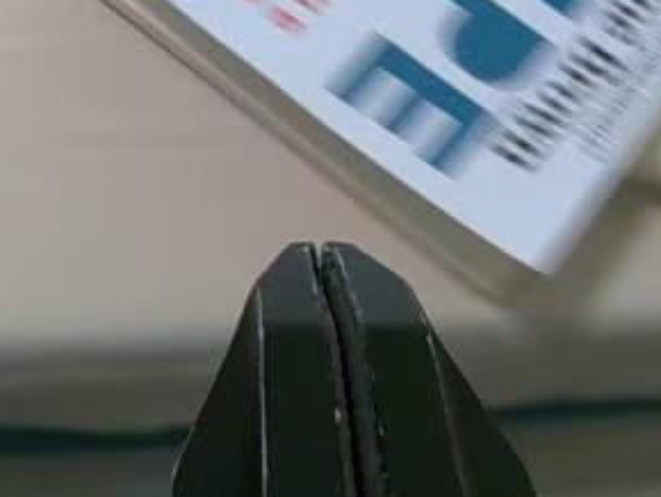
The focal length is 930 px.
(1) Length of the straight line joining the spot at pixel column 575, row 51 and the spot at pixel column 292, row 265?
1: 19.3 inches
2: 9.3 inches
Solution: 2
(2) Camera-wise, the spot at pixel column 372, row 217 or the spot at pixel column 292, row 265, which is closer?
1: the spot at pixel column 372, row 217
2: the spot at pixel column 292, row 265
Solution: 2
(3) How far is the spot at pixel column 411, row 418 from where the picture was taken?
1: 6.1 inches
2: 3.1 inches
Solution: 2
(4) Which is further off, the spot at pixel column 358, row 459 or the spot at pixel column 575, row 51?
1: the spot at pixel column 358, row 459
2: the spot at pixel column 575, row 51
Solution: 2
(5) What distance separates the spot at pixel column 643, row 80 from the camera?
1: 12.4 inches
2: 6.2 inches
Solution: 1
